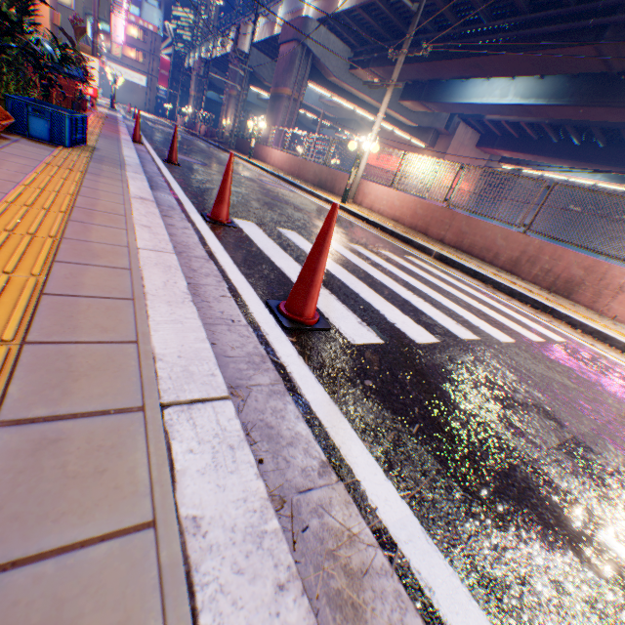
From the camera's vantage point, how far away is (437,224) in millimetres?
9797

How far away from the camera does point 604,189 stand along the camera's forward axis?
1604 inches

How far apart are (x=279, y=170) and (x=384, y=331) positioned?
737 inches

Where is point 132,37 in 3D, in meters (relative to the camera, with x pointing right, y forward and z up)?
(-29.46, 51.09, 44.95)

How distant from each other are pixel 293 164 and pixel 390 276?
50.9ft

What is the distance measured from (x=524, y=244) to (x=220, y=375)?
28.9ft

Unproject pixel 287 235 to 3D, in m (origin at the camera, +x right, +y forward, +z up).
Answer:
(-0.37, 4.70, 1.15)

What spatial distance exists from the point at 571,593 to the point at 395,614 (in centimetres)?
74

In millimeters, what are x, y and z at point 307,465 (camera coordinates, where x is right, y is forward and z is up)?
(-21, 1193, -584)

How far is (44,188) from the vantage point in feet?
7.77

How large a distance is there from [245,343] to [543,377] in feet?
9.14

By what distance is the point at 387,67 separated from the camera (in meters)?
20.1

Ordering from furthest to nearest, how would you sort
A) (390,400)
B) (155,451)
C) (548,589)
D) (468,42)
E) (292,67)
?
(292,67) > (468,42) > (390,400) > (548,589) > (155,451)

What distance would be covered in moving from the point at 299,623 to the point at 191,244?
2882mm

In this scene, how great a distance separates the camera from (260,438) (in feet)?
4.02

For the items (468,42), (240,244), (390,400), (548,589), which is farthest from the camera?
(468,42)

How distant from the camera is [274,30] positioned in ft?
86.2

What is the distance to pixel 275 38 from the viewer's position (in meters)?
26.7

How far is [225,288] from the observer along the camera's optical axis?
235cm

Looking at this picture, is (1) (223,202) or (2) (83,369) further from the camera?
(1) (223,202)

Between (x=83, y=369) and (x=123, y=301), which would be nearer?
(x=83, y=369)

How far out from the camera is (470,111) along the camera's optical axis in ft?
73.7

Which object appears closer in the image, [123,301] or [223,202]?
[123,301]
